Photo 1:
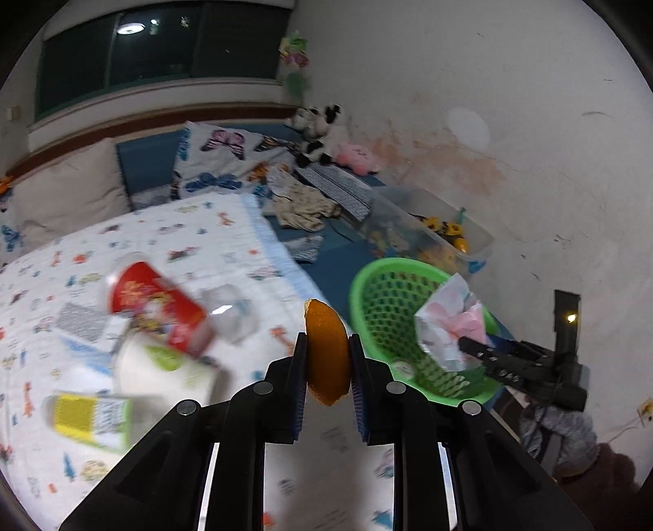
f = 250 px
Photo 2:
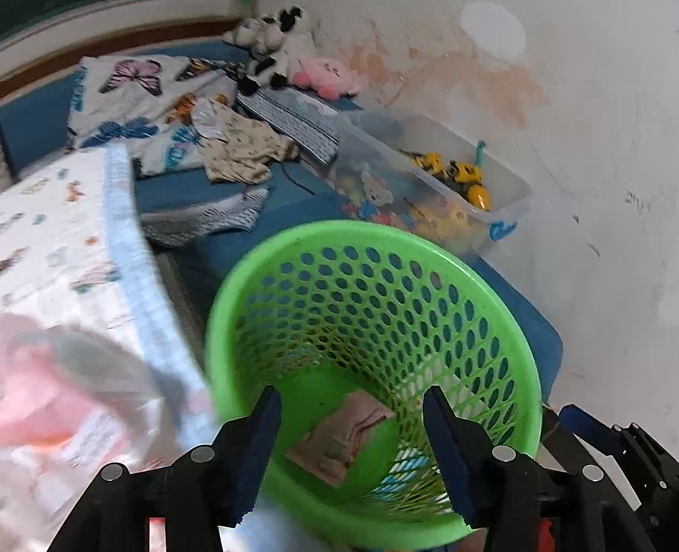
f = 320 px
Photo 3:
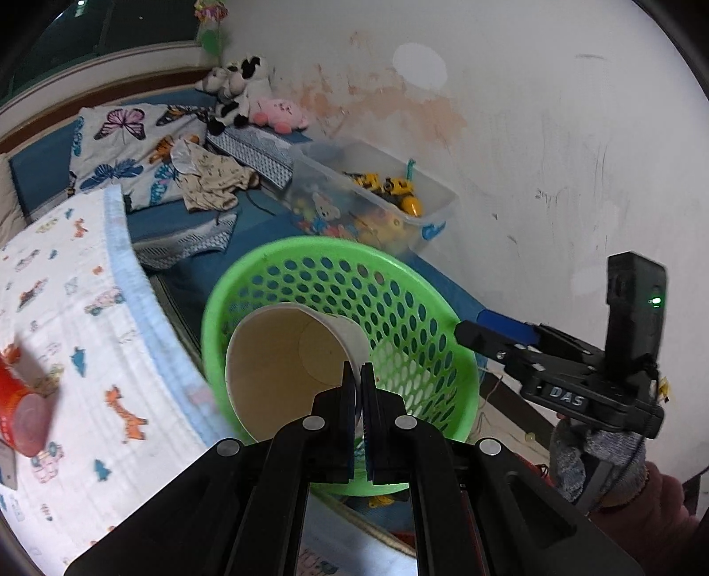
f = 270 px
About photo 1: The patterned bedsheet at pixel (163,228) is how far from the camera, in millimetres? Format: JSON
{"estimate_mm": 384}
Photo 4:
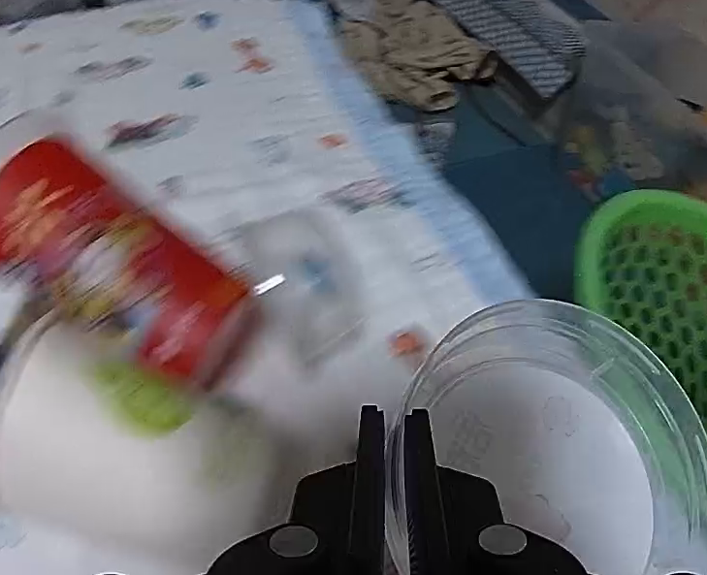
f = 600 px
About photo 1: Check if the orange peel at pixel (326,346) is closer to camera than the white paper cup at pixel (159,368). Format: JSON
{"estimate": true}
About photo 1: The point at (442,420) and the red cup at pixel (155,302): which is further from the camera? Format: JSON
{"estimate": "red cup at pixel (155,302)"}
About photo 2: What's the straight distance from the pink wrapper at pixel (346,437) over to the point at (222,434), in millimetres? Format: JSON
{"estimate_mm": 305}
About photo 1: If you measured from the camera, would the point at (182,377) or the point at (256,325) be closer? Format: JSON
{"estimate": "point at (182,377)"}
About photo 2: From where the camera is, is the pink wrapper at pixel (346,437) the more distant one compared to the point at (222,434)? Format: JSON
{"estimate": true}
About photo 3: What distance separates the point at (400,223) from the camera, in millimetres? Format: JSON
{"estimate_mm": 622}
